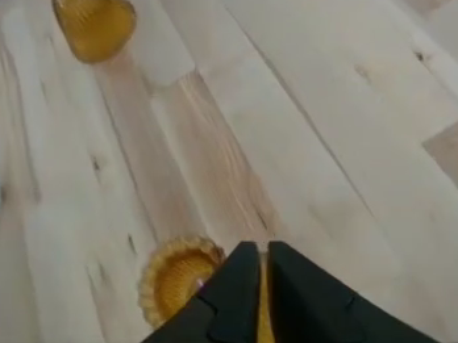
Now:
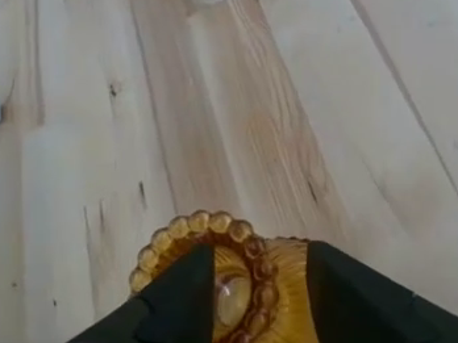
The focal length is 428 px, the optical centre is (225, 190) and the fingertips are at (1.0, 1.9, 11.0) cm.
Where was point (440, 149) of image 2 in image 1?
[349, 174]
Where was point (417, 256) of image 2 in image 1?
[345, 258]
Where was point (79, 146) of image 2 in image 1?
[74, 214]
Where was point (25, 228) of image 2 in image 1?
[36, 289]
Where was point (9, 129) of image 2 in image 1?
[10, 208]
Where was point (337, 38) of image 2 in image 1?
[266, 102]
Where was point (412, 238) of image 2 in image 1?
[339, 245]
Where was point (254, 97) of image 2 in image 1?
[209, 154]
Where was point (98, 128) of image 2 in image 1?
[87, 197]
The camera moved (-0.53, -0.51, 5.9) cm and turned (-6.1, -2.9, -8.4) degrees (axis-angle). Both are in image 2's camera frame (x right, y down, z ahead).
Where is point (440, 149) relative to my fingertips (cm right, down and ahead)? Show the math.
In image 1: (349, 174)
Lens distortion: small
Without the rotation = (349, 174) rotated by (6.1, 2.9, 8.4) degrees = (378, 148)
Disparity in x = 378 − 440 = -62 px
Pixels from centre = 378 − 225 = 153 px
Depth = (focal length × move right − pixels from centre × move ahead) / disparity = (428 × (-0.53) − 153 × 5.9) / (-62) = (-226.84 − 902.7) / (-62) = -1129.54 / (-62) = 18.2 cm
Right of the camera = (x − centre x) × depth / focal length = (440 − 225) × 18.2 / 428 = 9.1 cm
Down from the camera = (y − centre y) × depth / focal length = (149 − 190) × 18.2 / 428 = -1.7 cm
From the fingertips = (right, down, depth) − fingertips = (9.1, -1.7, 18.2) − (1.0, 1.9, 11.0) = (8.1, -3.6, 7.2) cm
Between the fingers? no
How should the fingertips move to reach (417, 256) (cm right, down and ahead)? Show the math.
In image 1: (345, 258)
Lens distortion: small
Without the rotation = (345, 258) rotated by (6.1, 2.9, 8.4) degrees = (359, 231)
Disparity in x = 359 − 417 = -58 px
Pixels from centre = 359 − 225 = 134 px
Depth = (focal length × move right − pixels from centre × move ahead) / disparity = (428 × (-0.53) − 134 × 5.9) / (-58) = (-226.84 − 790.6) / (-58) = -1017.44 / (-58) = 17.5 cm
Right of the camera = (x − centre x) × depth / focal length = (417 − 225) × 17.5 / 428 = 7.9 cm
Down from the camera = (y − centre y) × depth / focal length = (256 − 190) × 17.5 / 428 = 2.7 cm
From the fingertips = (right, down, depth) − fingertips = (7.9, 2.7, 17.5) − (1.0, 1.9, 11.0) = (6.9, 0.8, 6.5) cm
Between the fingers? no
